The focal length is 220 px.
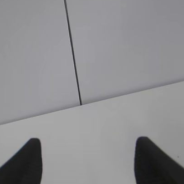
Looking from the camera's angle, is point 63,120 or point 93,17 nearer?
point 93,17

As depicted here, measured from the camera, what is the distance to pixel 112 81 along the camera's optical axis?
475mm

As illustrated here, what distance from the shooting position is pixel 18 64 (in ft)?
1.32

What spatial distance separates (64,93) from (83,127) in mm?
83

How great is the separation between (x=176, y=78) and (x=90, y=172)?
0.30 metres

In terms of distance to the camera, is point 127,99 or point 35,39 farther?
point 127,99

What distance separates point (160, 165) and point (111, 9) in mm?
350

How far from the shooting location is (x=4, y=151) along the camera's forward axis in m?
0.40

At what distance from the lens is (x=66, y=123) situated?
0.44 meters

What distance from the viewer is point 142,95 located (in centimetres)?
48.4

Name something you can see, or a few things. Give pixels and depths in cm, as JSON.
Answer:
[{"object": "panelled wall", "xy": [6, 54], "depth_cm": 38.8}]

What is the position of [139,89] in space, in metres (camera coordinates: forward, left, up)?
(0.505, -0.106, 0.006)

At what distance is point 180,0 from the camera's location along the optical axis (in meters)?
0.42

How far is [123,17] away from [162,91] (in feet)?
0.60

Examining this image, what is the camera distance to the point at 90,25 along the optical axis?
399 mm

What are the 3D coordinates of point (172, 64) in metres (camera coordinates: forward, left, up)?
(0.489, -0.173, 0.059)

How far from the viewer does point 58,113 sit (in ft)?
1.52

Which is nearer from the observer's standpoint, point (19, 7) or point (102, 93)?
point (19, 7)
